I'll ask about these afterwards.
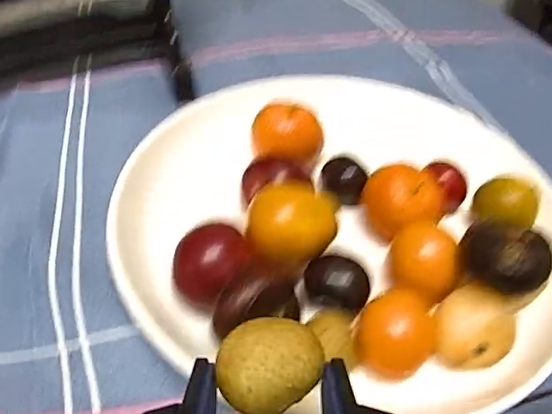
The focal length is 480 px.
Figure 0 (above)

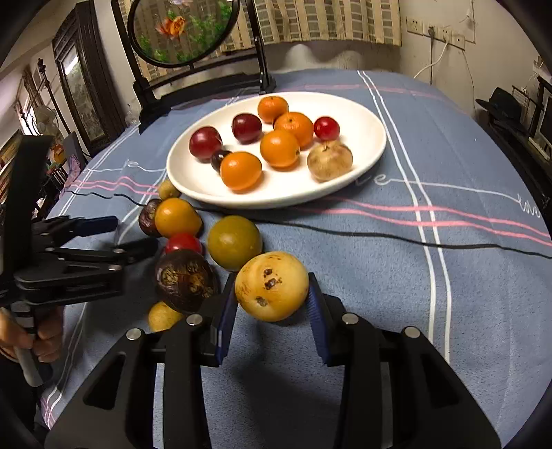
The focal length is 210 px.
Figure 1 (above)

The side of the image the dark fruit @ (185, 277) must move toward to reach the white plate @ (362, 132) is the right.
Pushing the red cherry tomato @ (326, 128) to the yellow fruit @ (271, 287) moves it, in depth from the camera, closer
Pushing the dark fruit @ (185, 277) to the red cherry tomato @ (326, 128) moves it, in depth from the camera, farther
